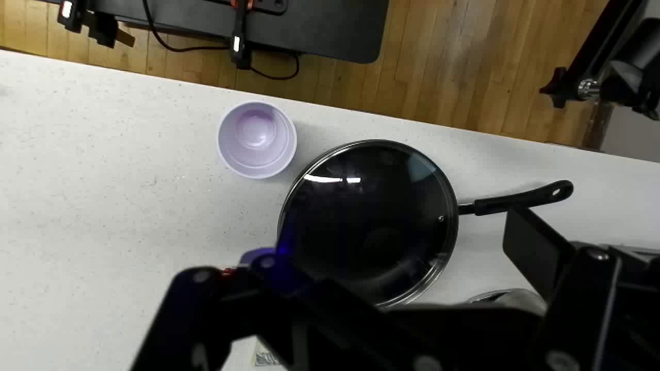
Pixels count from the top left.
Give the depth of the spot at pixel (573, 111) relative to the camera. Use inches. Roughly is fine. Don't use digits.
Answer: Sixty-six inches.
Depth to the spot at pixel (114, 315), please. Use inches. Roughly is fine. Don't use digits.
Answer: Twenty-two inches.
distance from camera to the spot at pixel (128, 87)? Use inches. Roughly is fine. Don't use digits.
Answer: Twenty inches.
